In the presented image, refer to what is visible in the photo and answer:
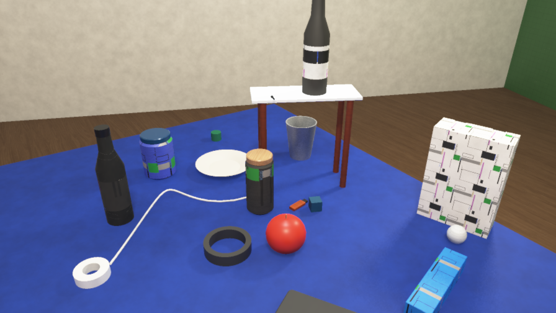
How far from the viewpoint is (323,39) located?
2.990 ft

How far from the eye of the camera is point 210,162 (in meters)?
1.188

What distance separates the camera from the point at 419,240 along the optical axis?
0.889 meters

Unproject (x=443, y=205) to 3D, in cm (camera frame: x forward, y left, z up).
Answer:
(92.6, -37.7, -11.1)

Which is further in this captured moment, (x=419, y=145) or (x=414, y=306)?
(x=419, y=145)

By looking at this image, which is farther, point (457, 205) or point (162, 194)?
point (162, 194)

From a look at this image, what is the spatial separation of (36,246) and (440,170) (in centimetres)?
88.6

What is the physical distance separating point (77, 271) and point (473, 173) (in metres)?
0.815

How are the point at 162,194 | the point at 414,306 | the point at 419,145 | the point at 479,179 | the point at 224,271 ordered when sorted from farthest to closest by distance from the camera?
the point at 419,145 > the point at 162,194 > the point at 479,179 > the point at 224,271 > the point at 414,306

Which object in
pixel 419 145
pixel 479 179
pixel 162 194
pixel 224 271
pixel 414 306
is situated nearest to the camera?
pixel 414 306

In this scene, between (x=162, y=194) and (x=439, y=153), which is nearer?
(x=439, y=153)

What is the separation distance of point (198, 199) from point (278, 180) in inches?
8.86

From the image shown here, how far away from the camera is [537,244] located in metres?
0.878

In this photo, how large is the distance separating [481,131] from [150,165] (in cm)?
80.1

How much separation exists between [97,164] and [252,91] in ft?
1.273

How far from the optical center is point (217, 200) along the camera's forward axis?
3.327 ft

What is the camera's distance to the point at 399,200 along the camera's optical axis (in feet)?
3.367

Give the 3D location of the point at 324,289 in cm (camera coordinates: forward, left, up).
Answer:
(76.3, -8.6, -24.8)

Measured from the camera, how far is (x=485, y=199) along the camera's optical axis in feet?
2.832

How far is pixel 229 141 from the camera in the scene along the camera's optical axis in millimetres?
1325

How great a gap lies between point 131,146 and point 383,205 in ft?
2.596

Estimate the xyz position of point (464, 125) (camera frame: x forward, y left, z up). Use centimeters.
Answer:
(87.7, -40.1, 6.6)

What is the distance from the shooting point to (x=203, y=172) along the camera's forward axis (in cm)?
111.2
